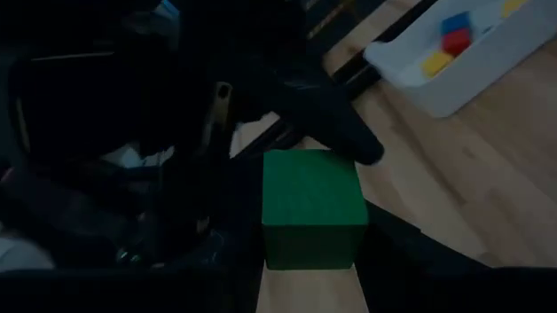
Question: Tell me the distance from the viewpoint to the surface at (481,41). In m, please. Format: JSON
Answer: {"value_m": 0.304}

Question: How far away does the surface at (60,262) sit from the point where this was shot? In m, please. Format: JSON
Answer: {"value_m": 0.650}

Question: Does the surface at (478,206) lie beyond 0.14 m of the camera? Format: JSON
Answer: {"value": true}

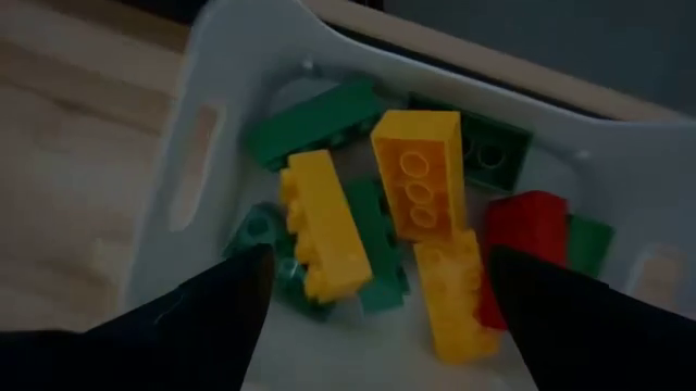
Question: Tell me the distance from the viewpoint to the surface at (158,138). In m, please. Format: JSON
Answer: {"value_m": 0.202}

Question: How far away does the surface at (287,313) sit from the point where this was shot? In m, please. Format: JSON
Answer: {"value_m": 0.205}

Question: Does the surface at (345,368) lie beyond 0.1 m of the camera? Format: JSON
Answer: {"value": true}

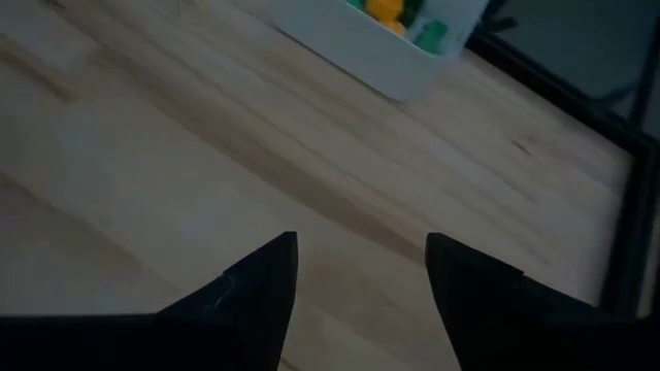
Question: Tell me the distance from the viewpoint to the surface at (487,20). In m, please. Format: JSON
Answer: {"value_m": 0.405}

Question: How far away does the surface at (288,72) sit from the point where this was shot? In m, please. Format: JSON
Answer: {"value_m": 0.341}

Question: Does the surface at (253,167) lie beyond 0.75 m of the camera? Format: JSON
Answer: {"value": false}

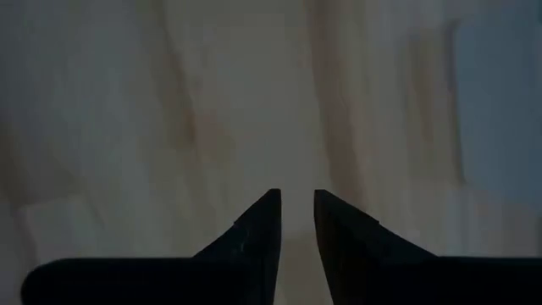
Question: Tell me the distance from the viewpoint to the surface at (125,174). In m, please. Format: JSON
Answer: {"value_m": 0.217}

Question: How far away does the surface at (399,57) sit from the point where this was shot? In m, please. Format: JSON
Answer: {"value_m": 0.261}

Question: Does the surface at (152,52) lie beyond 0.085 m of the camera? Format: JSON
Answer: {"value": true}

